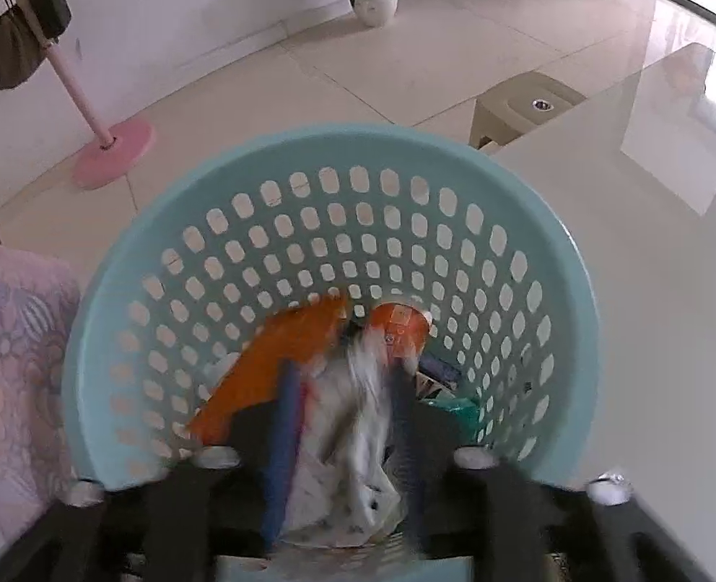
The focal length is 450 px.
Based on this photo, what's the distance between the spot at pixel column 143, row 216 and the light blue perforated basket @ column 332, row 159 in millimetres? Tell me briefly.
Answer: It comes to 123 millimeters.
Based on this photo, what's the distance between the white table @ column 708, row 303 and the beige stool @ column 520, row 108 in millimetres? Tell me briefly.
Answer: It comes to 603 millimeters.
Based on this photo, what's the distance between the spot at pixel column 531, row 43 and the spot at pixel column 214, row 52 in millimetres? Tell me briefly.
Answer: It comes to 1260 millimeters.
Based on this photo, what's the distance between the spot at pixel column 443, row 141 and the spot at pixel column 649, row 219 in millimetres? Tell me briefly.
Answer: It comes to 380 millimeters.
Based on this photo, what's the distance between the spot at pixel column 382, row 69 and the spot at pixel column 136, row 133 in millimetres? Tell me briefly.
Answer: It comes to 931 millimeters.
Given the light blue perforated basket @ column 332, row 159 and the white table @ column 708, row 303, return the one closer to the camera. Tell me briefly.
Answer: That's the light blue perforated basket.
